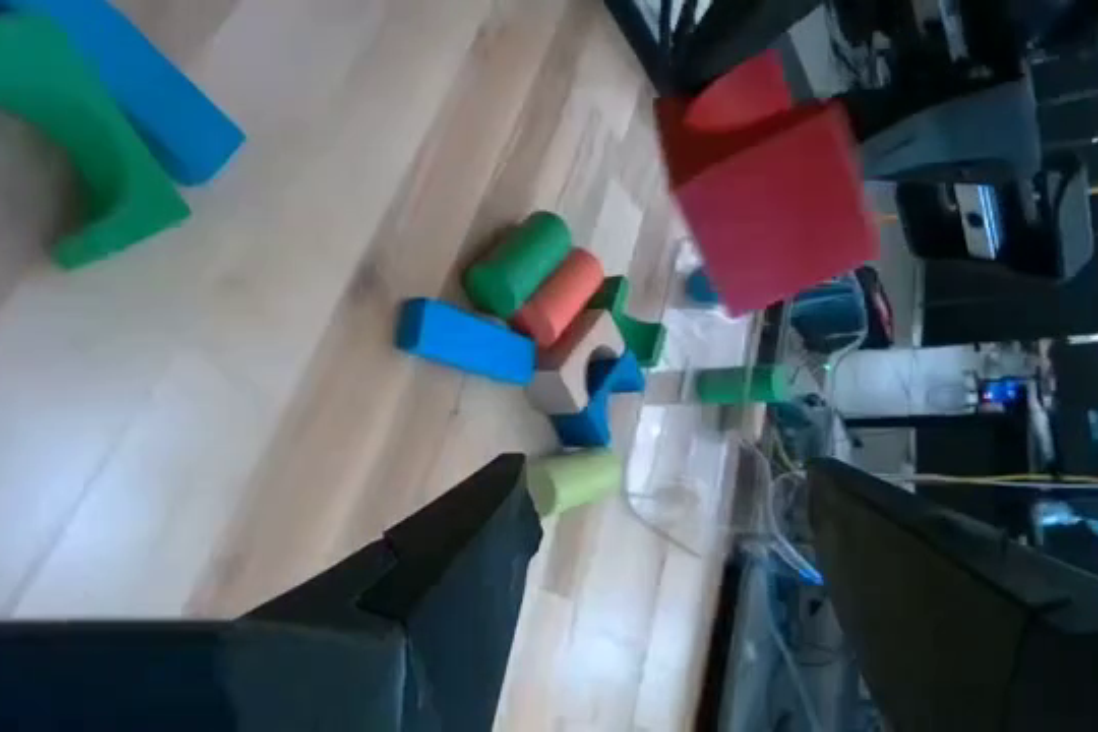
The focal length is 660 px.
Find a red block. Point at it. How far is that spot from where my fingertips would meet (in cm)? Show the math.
Where the fingertips would meet: at (680, 480), depth ~ 10.9 cm
Red block: at (763, 171), depth ~ 11.8 cm
Forward = object depth - fingertip depth = 11.8 - 10.9 = 0.9 cm
Right of the fingertips ~ 1.6 cm
Down from the fingertips ~ -5.3 cm
Total distance = sqrt(forward**2 + right**2 + down**2) = sqrt(0.9**2 + 1.6**2 + (-5.3)**2) = 5.6 cm
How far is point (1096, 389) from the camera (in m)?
2.699
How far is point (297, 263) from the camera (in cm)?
25.8
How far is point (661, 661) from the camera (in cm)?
46.8
